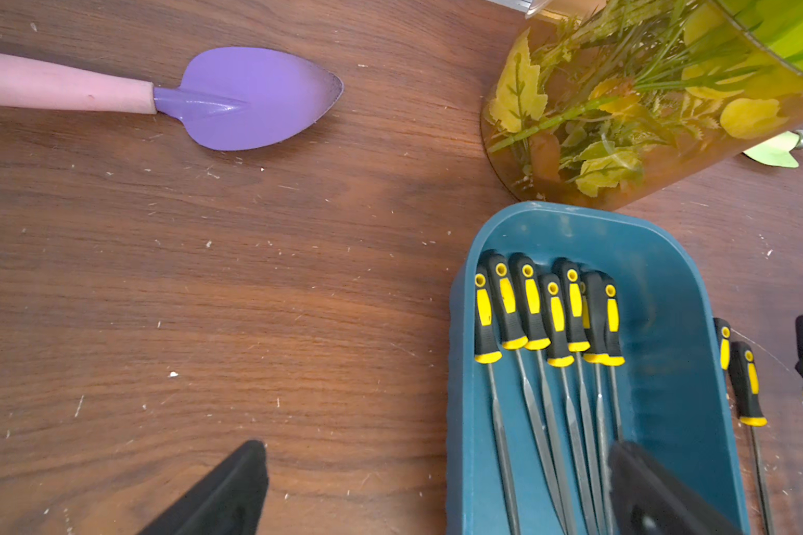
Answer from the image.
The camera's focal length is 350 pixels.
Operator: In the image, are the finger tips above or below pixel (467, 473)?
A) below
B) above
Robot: B)
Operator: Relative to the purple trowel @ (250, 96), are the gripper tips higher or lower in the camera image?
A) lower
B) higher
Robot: A)
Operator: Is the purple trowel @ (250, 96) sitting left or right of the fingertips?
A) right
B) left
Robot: B)
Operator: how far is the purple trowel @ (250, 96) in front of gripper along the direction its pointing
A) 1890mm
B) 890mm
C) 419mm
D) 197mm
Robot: D)
